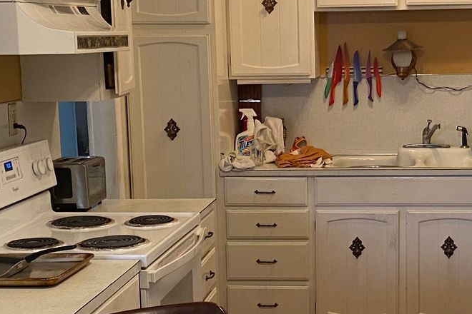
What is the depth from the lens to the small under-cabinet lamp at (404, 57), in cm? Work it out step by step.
Edges: (390, 44), (416, 71)
True size across the view ≈ 20.1 cm
Apparent size = √((416 - 390)² + (71 - 44)²) = 37 px
Focal length ≈ 990 px
Depth = focal length × true size / apparent size = 990 × 20.1 / 37 = 537.8 cm
